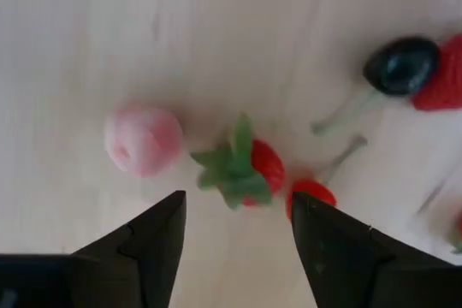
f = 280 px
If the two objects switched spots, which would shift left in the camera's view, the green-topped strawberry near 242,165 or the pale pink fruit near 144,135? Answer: the green-topped strawberry
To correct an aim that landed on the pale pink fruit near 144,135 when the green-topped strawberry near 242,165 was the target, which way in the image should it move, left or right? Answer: right
